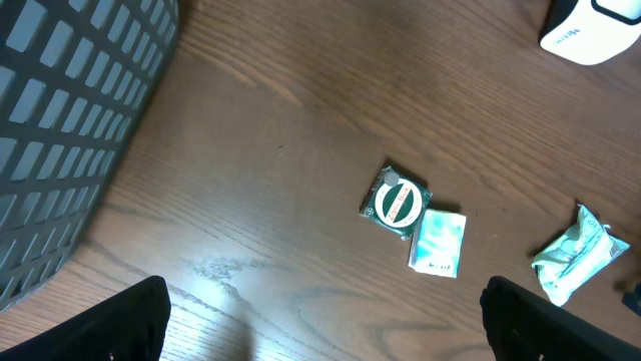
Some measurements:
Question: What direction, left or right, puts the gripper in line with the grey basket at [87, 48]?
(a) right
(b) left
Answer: b

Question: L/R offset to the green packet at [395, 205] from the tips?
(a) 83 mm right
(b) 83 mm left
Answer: a

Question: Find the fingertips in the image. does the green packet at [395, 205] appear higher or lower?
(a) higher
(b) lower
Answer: a

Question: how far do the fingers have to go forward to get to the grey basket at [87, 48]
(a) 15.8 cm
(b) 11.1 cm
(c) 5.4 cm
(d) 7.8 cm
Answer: a

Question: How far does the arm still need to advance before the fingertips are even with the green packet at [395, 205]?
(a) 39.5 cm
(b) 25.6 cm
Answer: b

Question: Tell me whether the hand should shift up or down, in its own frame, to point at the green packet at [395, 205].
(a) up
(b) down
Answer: b

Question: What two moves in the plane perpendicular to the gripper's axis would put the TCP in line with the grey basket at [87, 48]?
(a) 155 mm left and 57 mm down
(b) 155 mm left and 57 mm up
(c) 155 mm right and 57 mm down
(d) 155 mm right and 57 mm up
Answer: b

